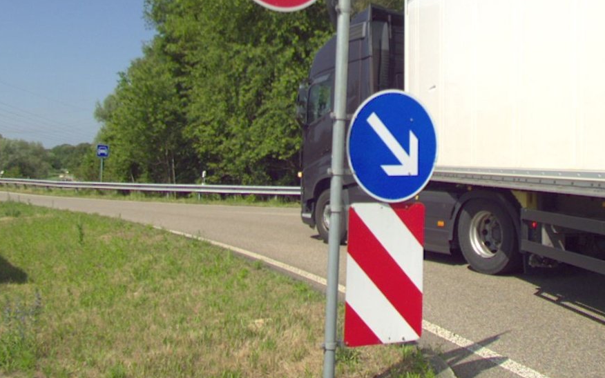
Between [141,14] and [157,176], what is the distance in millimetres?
22118

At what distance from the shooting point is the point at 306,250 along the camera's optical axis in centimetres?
1158

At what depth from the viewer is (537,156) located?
6875 mm

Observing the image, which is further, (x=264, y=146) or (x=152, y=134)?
(x=152, y=134)

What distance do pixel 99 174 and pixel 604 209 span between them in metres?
43.9

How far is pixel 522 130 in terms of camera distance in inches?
284

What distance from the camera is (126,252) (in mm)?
10168

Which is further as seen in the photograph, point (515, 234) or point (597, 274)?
point (515, 234)

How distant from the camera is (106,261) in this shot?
368 inches

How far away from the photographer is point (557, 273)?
304 inches

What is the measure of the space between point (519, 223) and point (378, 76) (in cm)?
358

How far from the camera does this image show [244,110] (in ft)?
112

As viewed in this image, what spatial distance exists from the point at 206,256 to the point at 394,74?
3.93 meters

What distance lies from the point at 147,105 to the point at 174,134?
8.59ft

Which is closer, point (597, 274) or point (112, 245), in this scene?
point (597, 274)

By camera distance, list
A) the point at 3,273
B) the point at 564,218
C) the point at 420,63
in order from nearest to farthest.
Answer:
1. the point at 564,218
2. the point at 3,273
3. the point at 420,63

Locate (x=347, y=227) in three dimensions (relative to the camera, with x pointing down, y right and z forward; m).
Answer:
(0.63, 0.76, 11.60)

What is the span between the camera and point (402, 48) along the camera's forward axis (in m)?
10.8

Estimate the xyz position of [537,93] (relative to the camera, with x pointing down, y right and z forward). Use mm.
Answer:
(-932, 2348, 6815)

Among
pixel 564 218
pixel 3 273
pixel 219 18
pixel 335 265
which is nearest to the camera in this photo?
pixel 564 218

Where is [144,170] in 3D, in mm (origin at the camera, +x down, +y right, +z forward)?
(-1183, -9980, 43711)

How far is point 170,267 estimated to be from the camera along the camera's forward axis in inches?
344

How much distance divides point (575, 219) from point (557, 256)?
457 mm
